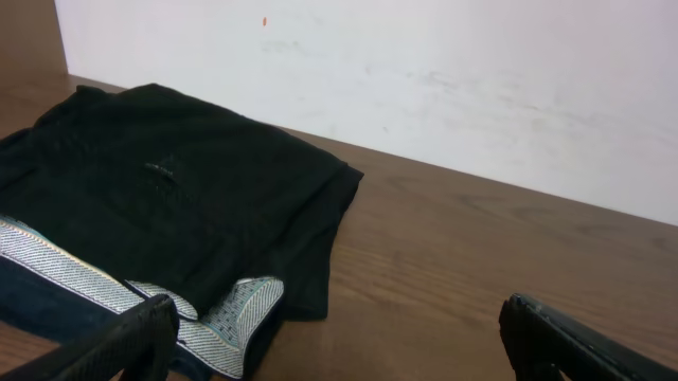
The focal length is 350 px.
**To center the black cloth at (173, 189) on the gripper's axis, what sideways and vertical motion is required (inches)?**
left by 5.4 in, down by 2.0 in

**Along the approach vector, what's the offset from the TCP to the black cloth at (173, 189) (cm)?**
18.2 cm

